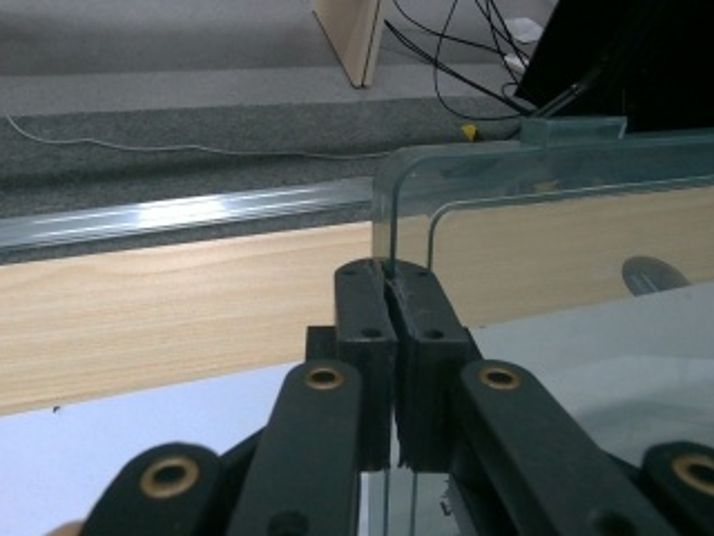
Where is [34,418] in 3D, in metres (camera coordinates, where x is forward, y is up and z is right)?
(0.192, -0.062, -0.132)

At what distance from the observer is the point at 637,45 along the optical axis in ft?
3.638

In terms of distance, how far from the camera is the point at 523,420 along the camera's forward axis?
63mm

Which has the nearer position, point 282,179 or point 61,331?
point 61,331

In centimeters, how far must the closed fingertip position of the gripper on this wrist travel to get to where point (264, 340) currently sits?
15.5

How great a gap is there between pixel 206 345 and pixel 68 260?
97mm

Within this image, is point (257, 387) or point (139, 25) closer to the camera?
point (257, 387)

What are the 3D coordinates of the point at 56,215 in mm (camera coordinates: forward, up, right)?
(1071, 119, -682)

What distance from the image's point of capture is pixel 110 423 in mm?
196

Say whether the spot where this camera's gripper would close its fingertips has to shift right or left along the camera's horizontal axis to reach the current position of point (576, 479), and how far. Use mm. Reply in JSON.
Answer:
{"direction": "right", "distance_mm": 18}

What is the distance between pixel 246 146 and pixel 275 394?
1.226 metres

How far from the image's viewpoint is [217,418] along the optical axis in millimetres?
205

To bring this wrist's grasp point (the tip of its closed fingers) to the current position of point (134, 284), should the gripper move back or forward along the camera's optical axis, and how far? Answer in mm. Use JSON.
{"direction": "forward", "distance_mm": 149}

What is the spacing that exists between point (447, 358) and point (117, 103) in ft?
5.077

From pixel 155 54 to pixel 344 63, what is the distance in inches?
24.74

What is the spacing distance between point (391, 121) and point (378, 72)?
0.919 ft

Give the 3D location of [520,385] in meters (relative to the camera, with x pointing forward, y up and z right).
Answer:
(0.071, -0.017, 0.024)

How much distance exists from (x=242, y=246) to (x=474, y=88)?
1.641m

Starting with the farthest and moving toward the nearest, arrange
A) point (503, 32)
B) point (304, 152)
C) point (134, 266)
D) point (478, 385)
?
1. point (503, 32)
2. point (304, 152)
3. point (134, 266)
4. point (478, 385)

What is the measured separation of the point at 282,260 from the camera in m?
0.291

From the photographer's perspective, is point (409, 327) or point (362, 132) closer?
point (409, 327)

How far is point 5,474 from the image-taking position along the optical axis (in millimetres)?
177

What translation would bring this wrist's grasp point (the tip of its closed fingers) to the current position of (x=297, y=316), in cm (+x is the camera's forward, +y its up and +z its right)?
(15.4, -1.9, -3.9)

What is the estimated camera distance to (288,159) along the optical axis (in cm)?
134.2

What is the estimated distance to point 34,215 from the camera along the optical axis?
107.6cm

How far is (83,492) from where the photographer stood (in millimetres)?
179

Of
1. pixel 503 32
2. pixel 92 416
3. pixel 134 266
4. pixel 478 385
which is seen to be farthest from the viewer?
pixel 503 32
